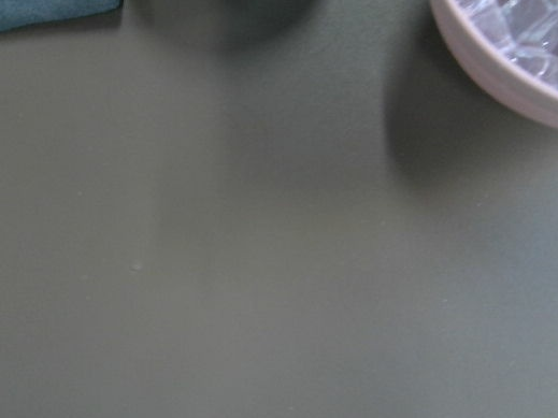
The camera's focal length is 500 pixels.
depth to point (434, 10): 0.25 m
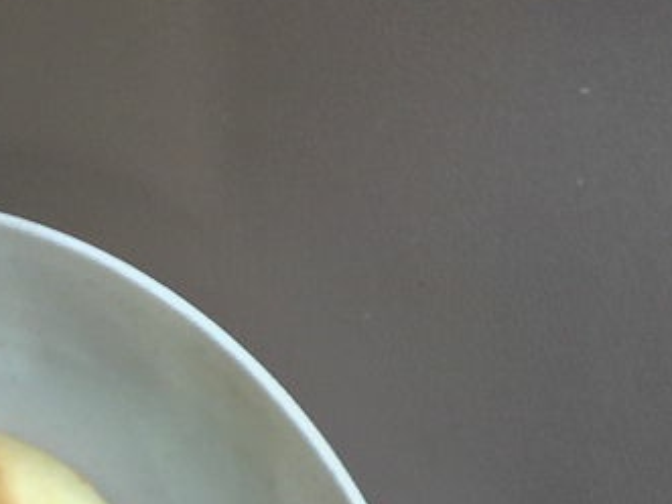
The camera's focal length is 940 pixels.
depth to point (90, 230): 0.18 m
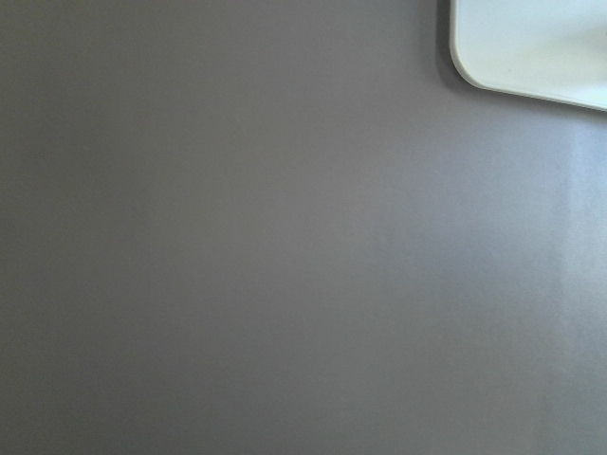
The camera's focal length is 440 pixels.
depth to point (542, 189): 0.40 m
